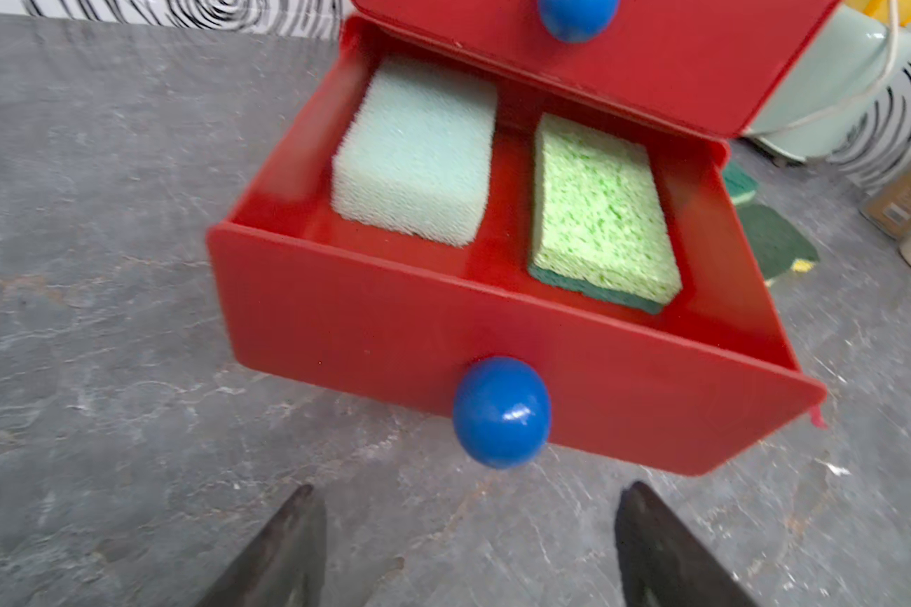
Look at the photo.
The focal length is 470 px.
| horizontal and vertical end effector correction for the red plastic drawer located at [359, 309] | 3.3 centimeters to the left / 0.7 centimeters up |
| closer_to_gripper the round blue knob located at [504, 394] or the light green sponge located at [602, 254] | The round blue knob |
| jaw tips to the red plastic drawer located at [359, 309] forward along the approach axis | 5.3 centimeters |
